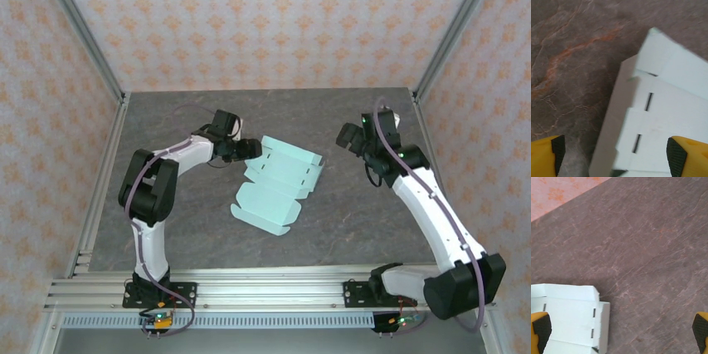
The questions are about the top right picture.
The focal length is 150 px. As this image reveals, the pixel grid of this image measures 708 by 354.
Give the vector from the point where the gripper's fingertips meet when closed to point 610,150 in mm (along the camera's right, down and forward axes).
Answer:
(-4, 6, 3)

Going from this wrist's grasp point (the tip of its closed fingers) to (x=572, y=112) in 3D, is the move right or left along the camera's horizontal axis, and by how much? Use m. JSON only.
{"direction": "left", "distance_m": 0.038}

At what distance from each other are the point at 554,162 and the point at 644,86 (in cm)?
10.3

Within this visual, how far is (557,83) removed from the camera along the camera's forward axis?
11.8 cm

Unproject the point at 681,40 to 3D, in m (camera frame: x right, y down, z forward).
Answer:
(0.080, -0.063, 0.191)

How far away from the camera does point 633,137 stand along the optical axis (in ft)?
0.484

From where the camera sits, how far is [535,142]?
0.254 ft

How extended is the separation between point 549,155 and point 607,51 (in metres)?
0.100

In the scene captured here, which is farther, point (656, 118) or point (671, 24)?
point (671, 24)

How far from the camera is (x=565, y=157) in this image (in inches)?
4.70

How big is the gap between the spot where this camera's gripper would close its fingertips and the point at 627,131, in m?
0.052

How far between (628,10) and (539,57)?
0.332 feet

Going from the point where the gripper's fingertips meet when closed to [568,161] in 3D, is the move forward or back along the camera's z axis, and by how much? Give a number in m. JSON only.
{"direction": "forward", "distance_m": 0.027}

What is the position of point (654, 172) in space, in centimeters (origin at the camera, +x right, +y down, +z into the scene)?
(3.9, 9.3, 16.1)

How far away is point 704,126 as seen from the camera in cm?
19.9

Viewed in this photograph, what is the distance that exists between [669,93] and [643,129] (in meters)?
0.050

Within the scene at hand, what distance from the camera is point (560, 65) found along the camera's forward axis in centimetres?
11.9

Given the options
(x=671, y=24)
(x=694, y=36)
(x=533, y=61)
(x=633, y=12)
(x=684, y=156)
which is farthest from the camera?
(x=694, y=36)

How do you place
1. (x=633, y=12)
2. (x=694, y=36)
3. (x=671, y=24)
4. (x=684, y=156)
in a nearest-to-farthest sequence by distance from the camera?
(x=684, y=156) → (x=633, y=12) → (x=671, y=24) → (x=694, y=36)

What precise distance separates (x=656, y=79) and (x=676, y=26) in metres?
0.084

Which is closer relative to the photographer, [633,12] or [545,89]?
[545,89]

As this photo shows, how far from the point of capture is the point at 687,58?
0.149 meters

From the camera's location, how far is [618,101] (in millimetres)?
109

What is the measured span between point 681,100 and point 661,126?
1.63 inches

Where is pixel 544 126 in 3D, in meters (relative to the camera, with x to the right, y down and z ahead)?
(-0.059, 0.030, 0.112)

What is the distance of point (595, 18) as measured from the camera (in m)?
0.135

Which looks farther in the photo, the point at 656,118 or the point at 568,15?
the point at 656,118
